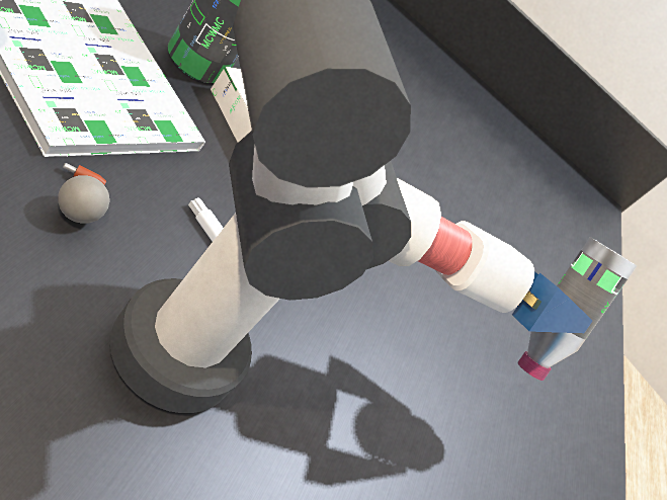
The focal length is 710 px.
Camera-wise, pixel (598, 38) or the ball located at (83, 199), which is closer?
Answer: The ball located at (83, 199), it seems.
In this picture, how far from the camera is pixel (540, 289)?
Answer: Somewhere near 59.6 cm.
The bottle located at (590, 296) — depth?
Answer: Estimated at 63.8 cm.
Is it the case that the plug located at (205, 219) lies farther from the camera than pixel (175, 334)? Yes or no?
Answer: yes
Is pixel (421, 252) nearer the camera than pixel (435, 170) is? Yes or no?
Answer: yes
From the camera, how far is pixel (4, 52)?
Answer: It's roughly 66.2 cm from the lens.
